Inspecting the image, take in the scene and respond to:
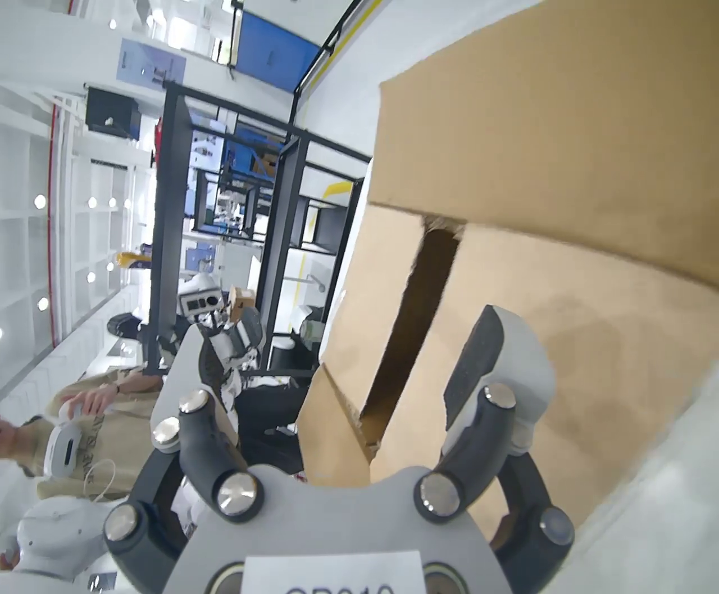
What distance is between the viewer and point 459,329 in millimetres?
180

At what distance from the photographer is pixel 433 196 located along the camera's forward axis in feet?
0.712

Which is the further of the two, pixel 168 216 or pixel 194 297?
pixel 168 216

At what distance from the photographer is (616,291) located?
10.9 cm

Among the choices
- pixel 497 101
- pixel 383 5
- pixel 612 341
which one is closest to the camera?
pixel 612 341

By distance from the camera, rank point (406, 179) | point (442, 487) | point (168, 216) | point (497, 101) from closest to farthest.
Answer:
point (442, 487) → point (497, 101) → point (406, 179) → point (168, 216)

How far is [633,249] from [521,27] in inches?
5.69

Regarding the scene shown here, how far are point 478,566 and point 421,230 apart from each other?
0.211 m

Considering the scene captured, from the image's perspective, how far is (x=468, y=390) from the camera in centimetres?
8.0

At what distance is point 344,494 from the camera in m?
0.061

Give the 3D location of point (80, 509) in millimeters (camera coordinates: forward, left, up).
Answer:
(443, 464, -364)

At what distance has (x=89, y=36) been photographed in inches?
103.37

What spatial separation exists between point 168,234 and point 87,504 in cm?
62.6

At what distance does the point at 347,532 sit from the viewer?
2.24 inches

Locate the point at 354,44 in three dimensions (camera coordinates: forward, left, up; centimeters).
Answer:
(241.3, -6.2, 238.9)

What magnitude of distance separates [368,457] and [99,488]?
3.075 feet

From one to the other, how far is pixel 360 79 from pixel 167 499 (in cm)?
287.8

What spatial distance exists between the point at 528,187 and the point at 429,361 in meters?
0.128

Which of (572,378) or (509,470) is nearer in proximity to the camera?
(509,470)

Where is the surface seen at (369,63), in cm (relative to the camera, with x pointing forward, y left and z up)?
(209.5, -18.0, 189.9)

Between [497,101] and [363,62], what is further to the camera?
[363,62]

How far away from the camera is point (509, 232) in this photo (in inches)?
6.08

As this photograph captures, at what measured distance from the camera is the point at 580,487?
11.5cm
